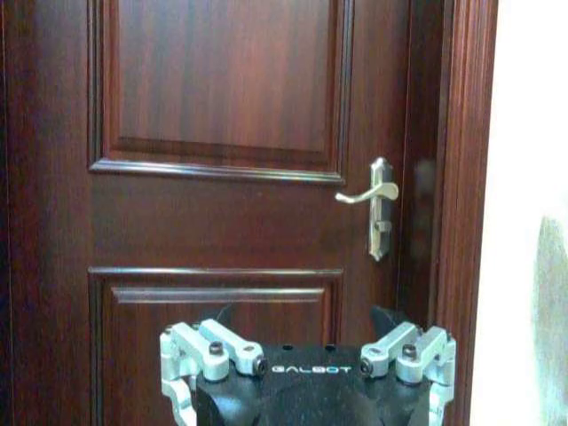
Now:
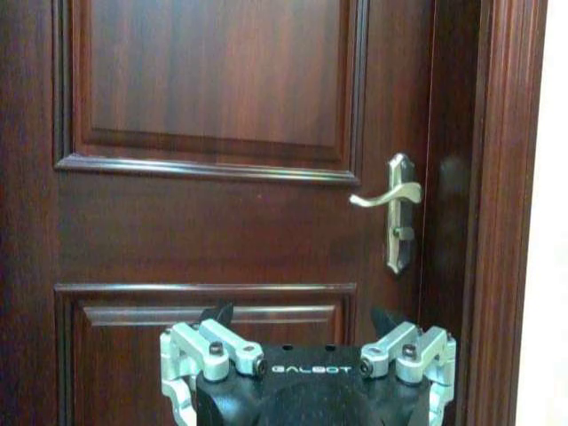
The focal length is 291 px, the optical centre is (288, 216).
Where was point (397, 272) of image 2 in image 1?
[378, 259]
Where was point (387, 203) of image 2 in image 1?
[369, 200]
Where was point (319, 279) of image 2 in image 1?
[311, 265]
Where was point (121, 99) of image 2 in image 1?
[143, 112]
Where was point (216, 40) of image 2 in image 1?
[223, 61]
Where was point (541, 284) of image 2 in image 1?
[496, 269]
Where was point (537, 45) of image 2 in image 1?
[489, 71]
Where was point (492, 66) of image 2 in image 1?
[453, 87]
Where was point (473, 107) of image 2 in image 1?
[439, 121]
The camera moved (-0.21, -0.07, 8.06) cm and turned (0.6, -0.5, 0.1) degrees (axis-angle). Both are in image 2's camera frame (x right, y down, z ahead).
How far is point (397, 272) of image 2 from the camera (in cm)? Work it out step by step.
Match in image 1: (378, 259)
Lens distortion: small, but non-square pixels can throw off triangulation
Depth ~ 49.3 cm
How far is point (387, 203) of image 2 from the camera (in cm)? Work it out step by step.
Match in image 1: (369, 200)
Lens distortion: small
With the camera's turn undone = (369, 200) rotated by (-0.6, 0.5, -0.1) degrees = (372, 203)
Parallax in x = 372 - 387 = -15 px
Pixels from centre = 372 - 288 = 84 px
Depth = (focal length * move right - pixels from centre * move ahead) / parallax = (291 * (-0.21) - 84 * 8.06) / (-15) = (-61.11 - 677.04) / (-15) = -738.15 / (-15) = 49.2 cm
